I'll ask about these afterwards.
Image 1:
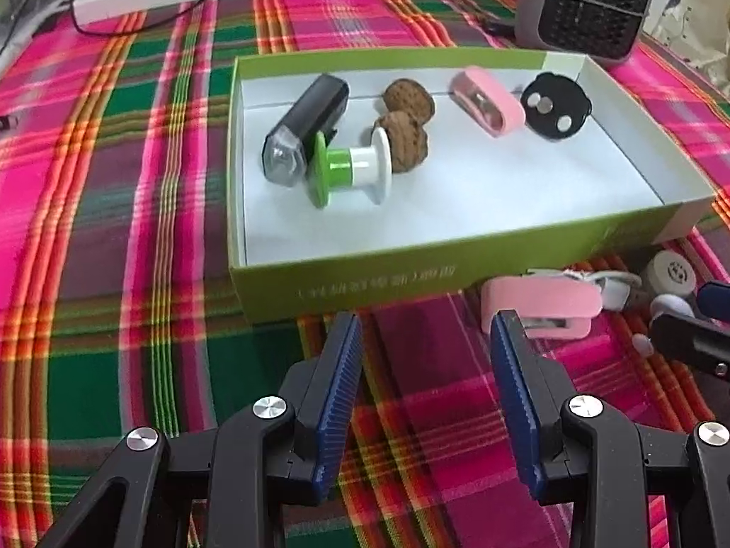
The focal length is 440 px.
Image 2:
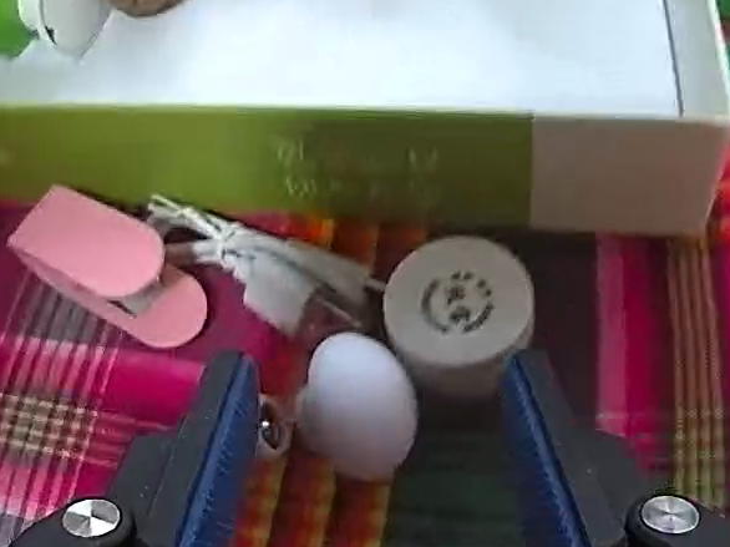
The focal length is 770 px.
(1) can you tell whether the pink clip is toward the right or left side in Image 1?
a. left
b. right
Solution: b
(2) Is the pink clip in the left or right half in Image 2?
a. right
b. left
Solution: b
